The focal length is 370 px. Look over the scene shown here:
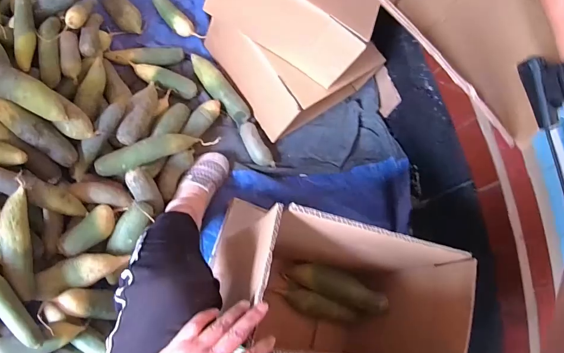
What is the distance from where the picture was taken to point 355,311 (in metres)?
0.71

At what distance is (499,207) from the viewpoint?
2.324 ft

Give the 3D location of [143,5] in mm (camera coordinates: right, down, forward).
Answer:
(-390, -493, 919)

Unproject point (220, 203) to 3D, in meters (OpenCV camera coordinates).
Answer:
(-0.148, 0.067, 0.880)

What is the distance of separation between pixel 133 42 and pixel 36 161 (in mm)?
432

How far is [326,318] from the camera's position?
0.73 m

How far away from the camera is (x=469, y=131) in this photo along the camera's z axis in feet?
2.52

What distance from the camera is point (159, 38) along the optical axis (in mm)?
895

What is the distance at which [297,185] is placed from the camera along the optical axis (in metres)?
0.94

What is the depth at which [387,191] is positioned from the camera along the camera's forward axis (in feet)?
3.56

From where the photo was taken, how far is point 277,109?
0.86 meters

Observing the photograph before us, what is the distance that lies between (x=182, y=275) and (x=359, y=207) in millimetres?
744

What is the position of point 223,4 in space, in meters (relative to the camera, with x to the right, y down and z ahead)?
(-0.124, -0.385, 0.749)

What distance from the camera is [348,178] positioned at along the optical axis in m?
1.03
